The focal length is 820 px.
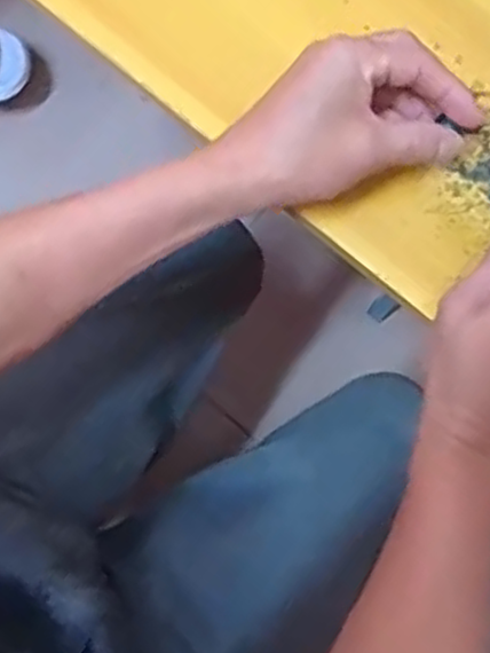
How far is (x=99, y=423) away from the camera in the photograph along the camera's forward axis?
57.7cm

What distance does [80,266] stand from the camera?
39.0cm

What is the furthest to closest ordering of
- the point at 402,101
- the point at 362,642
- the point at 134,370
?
the point at 134,370, the point at 402,101, the point at 362,642

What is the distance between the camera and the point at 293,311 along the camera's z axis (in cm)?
95.3

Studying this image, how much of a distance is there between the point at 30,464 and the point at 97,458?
0.165 feet

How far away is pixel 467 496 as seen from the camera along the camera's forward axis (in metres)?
0.409

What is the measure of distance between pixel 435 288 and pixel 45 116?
2.500 ft

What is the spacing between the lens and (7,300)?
1.249 ft

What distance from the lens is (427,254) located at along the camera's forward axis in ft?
1.552

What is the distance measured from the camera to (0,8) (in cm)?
100.0

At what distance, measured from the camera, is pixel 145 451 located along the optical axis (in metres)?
0.603

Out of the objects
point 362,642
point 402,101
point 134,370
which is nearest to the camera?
point 362,642

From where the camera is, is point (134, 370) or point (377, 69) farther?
point (134, 370)

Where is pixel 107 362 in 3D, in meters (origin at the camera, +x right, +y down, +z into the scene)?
(-0.100, 0.025, 0.592)

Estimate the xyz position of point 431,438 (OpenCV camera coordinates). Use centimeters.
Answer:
(9.5, 5.6, 43.5)

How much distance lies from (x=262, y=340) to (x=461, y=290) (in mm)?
505

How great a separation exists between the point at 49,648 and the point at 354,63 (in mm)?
355

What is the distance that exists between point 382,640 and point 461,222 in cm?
22.9

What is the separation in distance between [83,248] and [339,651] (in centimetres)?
23.2

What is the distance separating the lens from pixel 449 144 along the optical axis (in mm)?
434

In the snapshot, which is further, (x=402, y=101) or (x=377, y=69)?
(x=402, y=101)

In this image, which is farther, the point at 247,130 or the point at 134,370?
the point at 134,370

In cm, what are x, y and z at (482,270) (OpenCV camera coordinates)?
(12.5, -3.0, 44.3)
